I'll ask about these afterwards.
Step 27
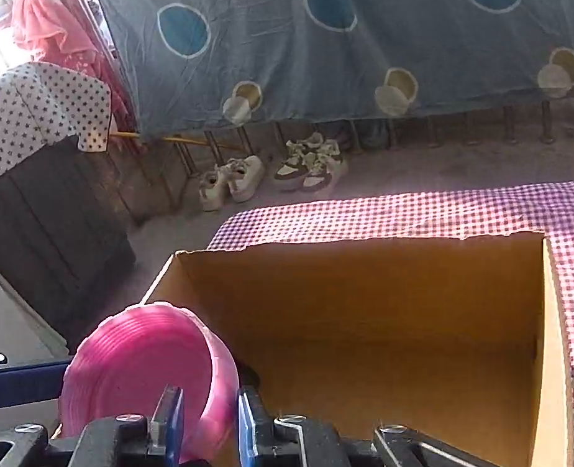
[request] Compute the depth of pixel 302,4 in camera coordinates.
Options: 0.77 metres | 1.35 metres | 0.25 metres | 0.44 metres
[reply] 1.35 metres
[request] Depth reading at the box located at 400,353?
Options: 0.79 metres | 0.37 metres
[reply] 0.37 metres
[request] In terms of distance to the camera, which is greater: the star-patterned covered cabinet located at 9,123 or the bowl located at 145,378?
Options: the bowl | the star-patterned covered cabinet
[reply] the star-patterned covered cabinet
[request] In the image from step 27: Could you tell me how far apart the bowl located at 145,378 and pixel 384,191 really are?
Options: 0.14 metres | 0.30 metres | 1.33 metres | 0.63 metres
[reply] 1.33 metres
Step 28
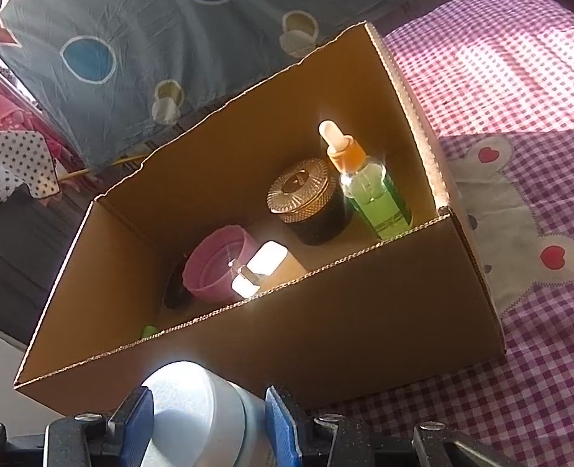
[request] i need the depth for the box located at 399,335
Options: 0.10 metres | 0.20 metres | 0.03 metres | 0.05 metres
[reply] 0.20 metres
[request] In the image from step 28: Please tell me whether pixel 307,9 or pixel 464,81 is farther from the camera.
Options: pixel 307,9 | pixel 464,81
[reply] pixel 307,9
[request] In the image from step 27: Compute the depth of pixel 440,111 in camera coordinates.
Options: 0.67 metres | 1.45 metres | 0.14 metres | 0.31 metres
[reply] 1.45 metres
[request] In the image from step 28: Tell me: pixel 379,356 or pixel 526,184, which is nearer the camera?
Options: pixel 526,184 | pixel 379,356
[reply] pixel 379,356
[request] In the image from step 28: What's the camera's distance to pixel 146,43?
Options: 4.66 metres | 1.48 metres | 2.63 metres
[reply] 1.48 metres
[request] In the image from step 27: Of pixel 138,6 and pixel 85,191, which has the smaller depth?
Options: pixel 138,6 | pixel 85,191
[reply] pixel 85,191
